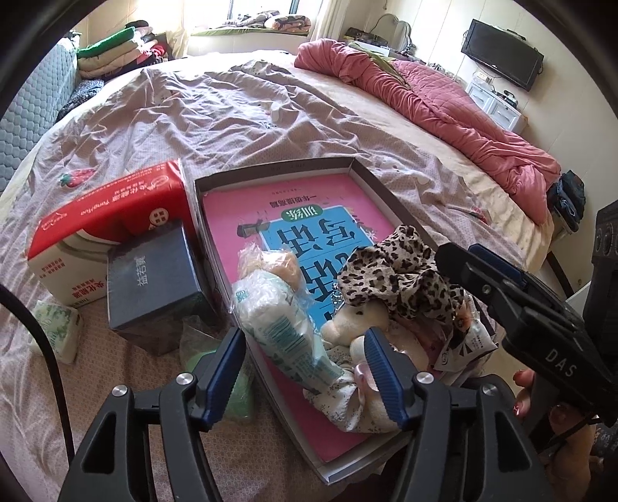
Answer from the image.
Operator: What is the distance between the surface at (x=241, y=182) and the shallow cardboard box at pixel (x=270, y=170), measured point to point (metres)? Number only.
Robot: 0.038
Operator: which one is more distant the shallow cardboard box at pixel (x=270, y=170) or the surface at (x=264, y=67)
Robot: surface at (x=264, y=67)
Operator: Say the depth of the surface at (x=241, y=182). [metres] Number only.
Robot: 0.260
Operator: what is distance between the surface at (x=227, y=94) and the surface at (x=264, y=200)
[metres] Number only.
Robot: 0.473
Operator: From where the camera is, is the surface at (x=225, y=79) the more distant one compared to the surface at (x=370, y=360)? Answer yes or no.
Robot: yes
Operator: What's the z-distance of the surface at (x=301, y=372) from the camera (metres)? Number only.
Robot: 0.125
